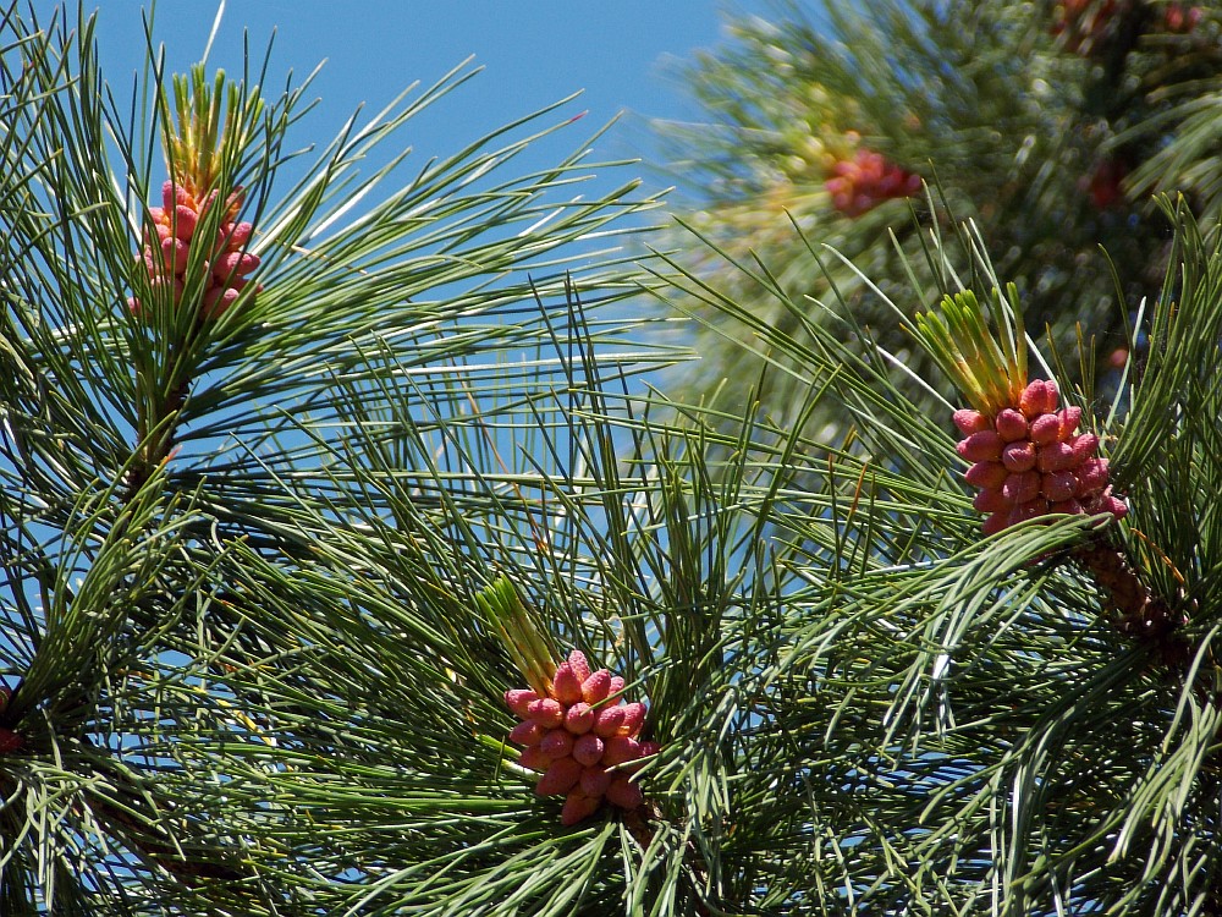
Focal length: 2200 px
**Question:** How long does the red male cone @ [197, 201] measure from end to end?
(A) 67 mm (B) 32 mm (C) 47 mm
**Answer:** A

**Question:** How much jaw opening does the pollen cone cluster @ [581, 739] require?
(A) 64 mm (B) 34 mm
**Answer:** B

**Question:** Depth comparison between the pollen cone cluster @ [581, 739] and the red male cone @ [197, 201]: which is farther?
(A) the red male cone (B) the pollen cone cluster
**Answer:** A

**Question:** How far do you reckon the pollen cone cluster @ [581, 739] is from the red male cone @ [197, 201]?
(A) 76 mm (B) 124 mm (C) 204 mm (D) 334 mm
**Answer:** C

